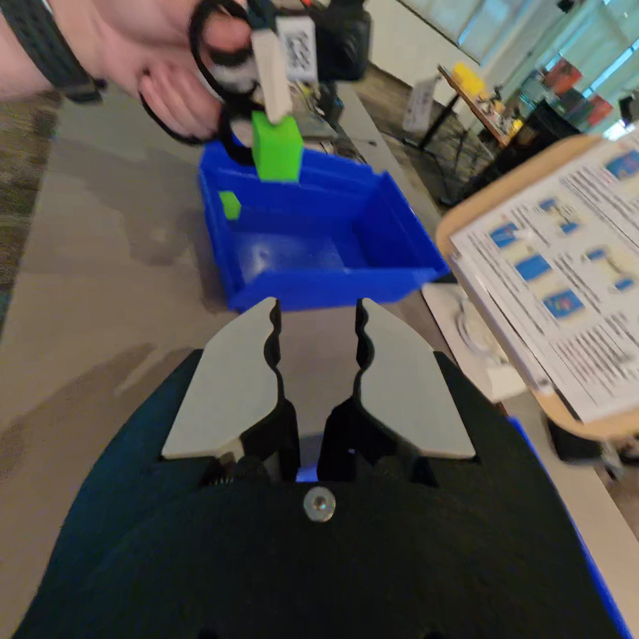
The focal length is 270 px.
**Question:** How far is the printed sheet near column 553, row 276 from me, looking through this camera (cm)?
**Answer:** Close to 34.5 centimetres.

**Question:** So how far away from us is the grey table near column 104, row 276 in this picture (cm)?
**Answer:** I'd say 27.3 centimetres.

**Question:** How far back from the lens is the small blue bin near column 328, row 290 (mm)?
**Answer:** Roughly 316 millimetres.

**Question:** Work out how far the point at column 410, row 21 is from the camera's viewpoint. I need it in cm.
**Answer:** I'd estimate 403.2 centimetres.

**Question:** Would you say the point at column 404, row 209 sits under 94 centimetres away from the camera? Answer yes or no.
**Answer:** Yes.

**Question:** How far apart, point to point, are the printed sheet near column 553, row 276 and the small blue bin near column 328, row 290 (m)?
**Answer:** That's roughly 0.293 metres.

